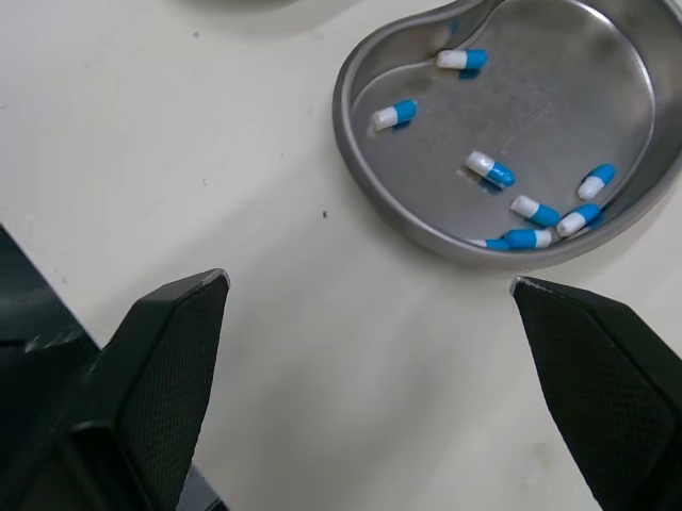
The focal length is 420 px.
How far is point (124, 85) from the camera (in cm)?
15.9
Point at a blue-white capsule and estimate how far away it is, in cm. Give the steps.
Position in the image: (482, 164)
Edges: (468, 156), (512, 184)
Apparent size = sqrt((512 - 468)^2 + (184 - 156)^2) = 52 px
Real size ≈ 2.1 cm
Depth = focal length * real size / apparent size = 420 * 2.1 / 52 = 17.0 cm
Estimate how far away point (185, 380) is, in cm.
7.3
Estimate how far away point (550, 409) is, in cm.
8.7
